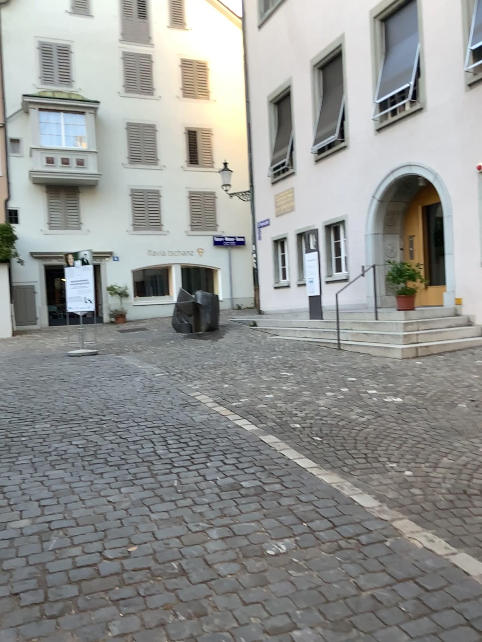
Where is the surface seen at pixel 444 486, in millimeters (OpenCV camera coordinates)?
(1391, 1175, 3631)

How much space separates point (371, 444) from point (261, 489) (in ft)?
4.24

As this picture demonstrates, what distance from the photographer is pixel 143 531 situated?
300cm

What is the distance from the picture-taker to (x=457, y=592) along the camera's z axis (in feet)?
8.05

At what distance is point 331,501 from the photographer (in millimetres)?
3434

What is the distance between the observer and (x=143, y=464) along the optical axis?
4.09 meters

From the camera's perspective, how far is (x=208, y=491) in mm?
3564

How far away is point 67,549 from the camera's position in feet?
9.25

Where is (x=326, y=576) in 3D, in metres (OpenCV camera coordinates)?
(0.42, 1.27, 2.57)

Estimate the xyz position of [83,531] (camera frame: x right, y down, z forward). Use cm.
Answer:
(-89, 123, 301)

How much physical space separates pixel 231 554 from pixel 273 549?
232mm

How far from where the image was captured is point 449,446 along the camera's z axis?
432 centimetres

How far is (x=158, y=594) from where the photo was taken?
2.41 metres

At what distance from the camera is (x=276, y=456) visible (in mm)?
4316
